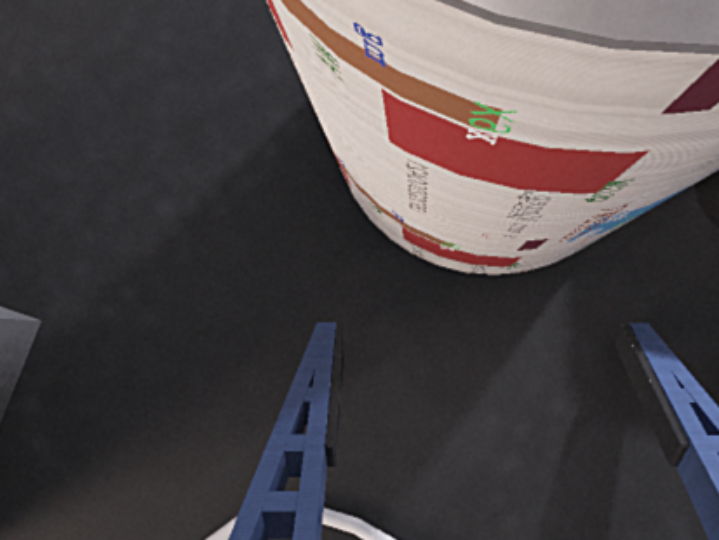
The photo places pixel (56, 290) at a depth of 144 millimeters.
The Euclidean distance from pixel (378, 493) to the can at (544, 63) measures 115 millimeters.
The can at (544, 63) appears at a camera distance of 34 millimeters.
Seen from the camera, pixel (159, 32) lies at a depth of 150 millimeters.
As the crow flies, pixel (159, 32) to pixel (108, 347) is 82 millimeters.
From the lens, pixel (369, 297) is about 136 millimeters away.
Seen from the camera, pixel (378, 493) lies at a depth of 130 millimeters.
